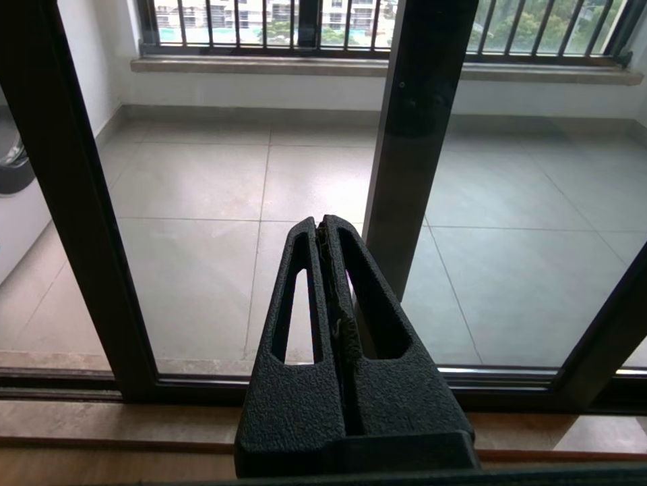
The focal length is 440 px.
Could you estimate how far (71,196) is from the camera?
1.967ft

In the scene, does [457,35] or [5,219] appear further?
[5,219]

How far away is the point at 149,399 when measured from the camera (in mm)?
922

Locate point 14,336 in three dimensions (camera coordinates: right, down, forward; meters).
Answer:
(-0.781, 0.236, 1.035)

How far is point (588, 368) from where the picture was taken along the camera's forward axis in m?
0.966

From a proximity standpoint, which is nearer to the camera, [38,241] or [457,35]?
[457,35]

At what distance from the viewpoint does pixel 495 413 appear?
1054 mm

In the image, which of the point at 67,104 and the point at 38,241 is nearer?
the point at 67,104

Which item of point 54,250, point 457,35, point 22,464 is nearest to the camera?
point 457,35

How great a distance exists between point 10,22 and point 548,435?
121.5 centimetres

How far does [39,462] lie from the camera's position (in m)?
0.816

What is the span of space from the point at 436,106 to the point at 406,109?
0.038 meters

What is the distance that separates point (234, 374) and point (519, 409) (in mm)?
666

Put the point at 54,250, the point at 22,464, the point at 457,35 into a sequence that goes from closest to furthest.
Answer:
the point at 457,35 < the point at 22,464 < the point at 54,250

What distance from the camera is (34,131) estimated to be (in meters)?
0.536

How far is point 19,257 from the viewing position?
1173mm

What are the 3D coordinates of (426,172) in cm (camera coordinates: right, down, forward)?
(14.7, -10.2, 64.4)

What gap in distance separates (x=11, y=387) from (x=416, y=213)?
0.927m

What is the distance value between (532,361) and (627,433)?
0.873 ft

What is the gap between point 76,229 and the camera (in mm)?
634

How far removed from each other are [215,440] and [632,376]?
937 millimetres

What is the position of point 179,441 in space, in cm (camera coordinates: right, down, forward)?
(-29.6, 40.7, 87.3)

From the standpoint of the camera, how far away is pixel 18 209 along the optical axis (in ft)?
3.767
